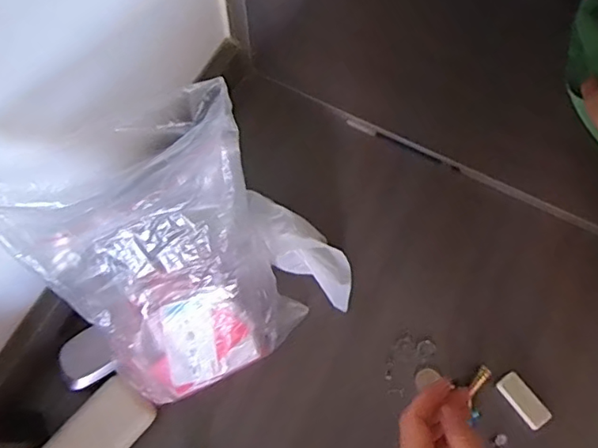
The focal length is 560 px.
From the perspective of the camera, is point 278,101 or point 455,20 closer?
point 278,101

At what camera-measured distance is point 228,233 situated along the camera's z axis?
40.8 centimetres

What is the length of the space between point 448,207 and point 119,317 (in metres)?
0.339

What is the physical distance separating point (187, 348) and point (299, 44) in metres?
0.366

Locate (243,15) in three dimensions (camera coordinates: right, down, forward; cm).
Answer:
(-5.4, -20.2, 54.0)

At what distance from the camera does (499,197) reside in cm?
56.9

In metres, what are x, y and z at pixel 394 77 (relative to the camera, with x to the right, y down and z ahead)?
(0.108, -0.167, 0.634)

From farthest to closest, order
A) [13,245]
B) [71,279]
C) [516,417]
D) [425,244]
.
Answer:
[425,244]
[516,417]
[71,279]
[13,245]

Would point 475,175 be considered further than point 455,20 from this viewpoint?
No

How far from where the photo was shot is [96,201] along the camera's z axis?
0.335 meters

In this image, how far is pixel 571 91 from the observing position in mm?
602

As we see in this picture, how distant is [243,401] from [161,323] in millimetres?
135

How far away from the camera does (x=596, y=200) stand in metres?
0.565

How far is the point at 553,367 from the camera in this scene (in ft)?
1.679

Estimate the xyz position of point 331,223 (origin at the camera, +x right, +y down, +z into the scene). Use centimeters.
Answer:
(3.2, -0.1, 56.6)

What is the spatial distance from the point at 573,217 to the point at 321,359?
28.5 cm

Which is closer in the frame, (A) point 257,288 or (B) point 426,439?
(B) point 426,439

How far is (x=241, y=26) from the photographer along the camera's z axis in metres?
0.556

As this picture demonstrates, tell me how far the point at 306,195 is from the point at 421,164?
0.127 metres

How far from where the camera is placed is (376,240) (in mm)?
560

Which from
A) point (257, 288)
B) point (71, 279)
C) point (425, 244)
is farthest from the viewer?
point (425, 244)

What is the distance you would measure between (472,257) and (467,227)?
3.0cm

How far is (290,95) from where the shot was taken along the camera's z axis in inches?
23.88
